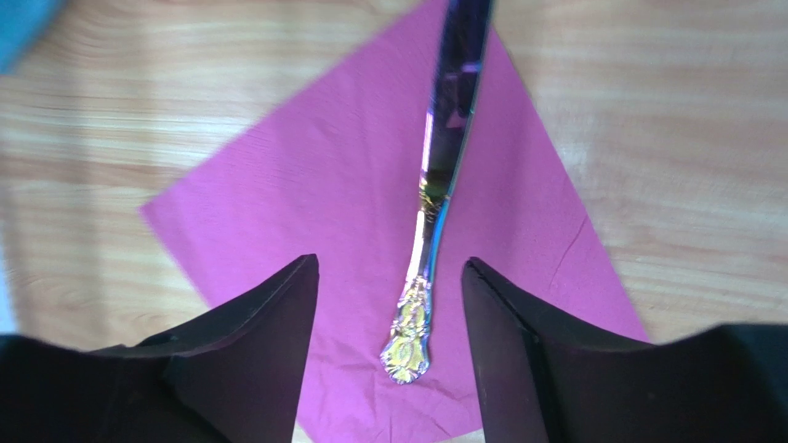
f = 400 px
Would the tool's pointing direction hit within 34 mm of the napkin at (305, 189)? no
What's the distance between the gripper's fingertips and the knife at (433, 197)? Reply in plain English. Straight-line range from the fingertips to the knife at (433, 197): 52 mm.
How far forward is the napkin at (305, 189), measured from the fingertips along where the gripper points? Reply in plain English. The remaining forward travel before the fingers are even with the napkin at (305, 189) is 58 mm.
